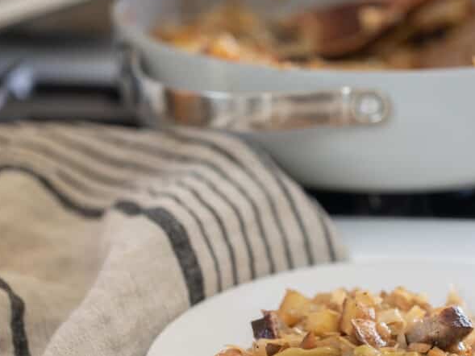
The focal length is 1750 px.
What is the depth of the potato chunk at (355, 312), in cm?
93.7
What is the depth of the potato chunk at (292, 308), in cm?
98.0
